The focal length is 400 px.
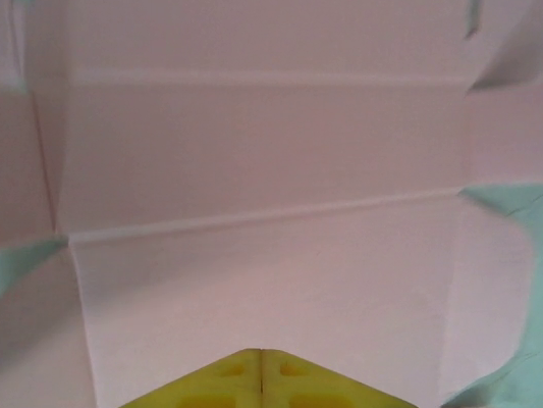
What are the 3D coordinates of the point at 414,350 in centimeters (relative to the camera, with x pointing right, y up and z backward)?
(6.1, -6.2, -16.9)

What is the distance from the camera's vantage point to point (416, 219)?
15.7 centimetres

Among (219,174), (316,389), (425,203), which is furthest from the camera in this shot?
(425,203)

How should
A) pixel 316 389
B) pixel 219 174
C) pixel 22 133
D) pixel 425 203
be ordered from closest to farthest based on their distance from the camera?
pixel 316 389 → pixel 22 133 → pixel 219 174 → pixel 425 203

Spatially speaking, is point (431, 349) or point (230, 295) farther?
point (431, 349)

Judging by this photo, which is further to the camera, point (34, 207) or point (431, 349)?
point (431, 349)

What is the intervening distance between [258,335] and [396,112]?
0.09m

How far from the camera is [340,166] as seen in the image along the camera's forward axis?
13.8cm

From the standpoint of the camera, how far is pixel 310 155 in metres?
0.13

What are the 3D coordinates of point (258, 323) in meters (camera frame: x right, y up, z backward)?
(-0.005, -0.041, -0.134)

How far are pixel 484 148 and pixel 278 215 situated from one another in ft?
0.31

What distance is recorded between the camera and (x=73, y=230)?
10.6cm

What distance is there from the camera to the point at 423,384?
0.574 feet

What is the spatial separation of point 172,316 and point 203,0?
3.61 inches

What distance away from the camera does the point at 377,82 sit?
0.14 metres

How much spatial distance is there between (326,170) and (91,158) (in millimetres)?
73

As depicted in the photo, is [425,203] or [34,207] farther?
[425,203]

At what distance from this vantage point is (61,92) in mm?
100

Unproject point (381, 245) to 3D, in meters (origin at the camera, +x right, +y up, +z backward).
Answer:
(0.041, -0.016, -0.151)

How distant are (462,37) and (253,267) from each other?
0.11m

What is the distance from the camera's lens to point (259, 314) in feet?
0.44

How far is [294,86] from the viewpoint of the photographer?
126 mm

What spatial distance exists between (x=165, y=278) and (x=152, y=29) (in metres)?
0.07
